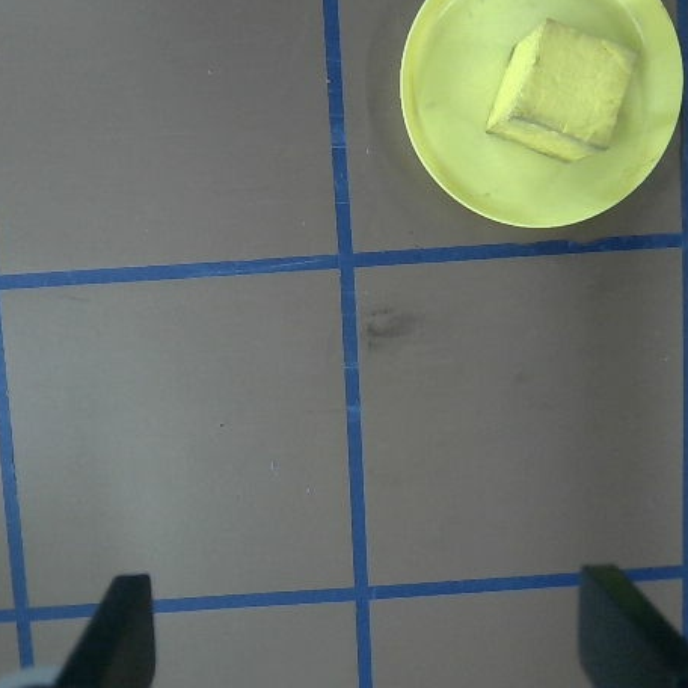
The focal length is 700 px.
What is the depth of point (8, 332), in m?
0.48
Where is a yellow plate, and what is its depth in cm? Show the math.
Position in the image: (483, 8)
Opposite edges: (400, 95), (681, 95)
Span in pixels = 681 - 400 = 281 px
Real span ≈ 18.6 cm
Distance from the camera = focal length · real span / span in pixels = 700 · 18.6 / 281 = 46.3 cm
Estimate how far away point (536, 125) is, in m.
0.41
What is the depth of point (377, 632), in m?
0.51
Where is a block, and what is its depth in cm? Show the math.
Position in the image: (565, 85)
Opposite edges: (541, 153), (584, 33)
Span in pixels = √((584 - 541)² + (153 - 33)²) = 127 px
Real span ≈ 7.5 cm
Distance from the camera = focal length · real span / span in pixels = 700 · 7.5 / 127 = 41.3 cm
